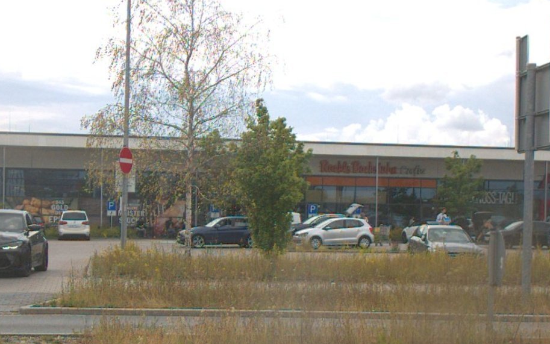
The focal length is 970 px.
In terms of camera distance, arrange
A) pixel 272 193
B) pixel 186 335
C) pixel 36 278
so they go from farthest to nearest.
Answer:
pixel 272 193, pixel 36 278, pixel 186 335

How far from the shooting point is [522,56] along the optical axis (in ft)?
61.8

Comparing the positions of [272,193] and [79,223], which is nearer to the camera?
[272,193]

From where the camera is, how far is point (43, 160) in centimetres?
6711

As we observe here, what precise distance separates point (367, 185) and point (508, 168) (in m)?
11.4

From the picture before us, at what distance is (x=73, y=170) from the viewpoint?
6763cm

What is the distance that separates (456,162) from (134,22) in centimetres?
4670

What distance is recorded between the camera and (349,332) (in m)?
10.2

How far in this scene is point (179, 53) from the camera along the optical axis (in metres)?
23.0

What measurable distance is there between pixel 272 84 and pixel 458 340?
14.8 meters

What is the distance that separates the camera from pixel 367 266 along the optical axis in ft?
73.0

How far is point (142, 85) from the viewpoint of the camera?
24204 mm

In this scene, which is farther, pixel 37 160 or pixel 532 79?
pixel 37 160

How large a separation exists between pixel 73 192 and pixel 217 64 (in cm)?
4557

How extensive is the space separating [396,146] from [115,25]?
151 ft

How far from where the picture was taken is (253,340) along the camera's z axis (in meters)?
9.66

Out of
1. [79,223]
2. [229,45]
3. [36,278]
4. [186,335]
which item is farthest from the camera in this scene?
[79,223]

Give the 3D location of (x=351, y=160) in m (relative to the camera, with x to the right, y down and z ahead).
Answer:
(5.59, -0.77, 72.94)

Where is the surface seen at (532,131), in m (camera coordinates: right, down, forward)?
(4.55, -0.68, 17.83)

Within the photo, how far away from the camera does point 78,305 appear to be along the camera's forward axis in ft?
49.5

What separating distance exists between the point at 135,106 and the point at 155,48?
1849 millimetres

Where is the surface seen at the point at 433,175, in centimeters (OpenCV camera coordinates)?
(1182, 31, 7460)

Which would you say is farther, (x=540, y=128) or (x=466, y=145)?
(x=466, y=145)
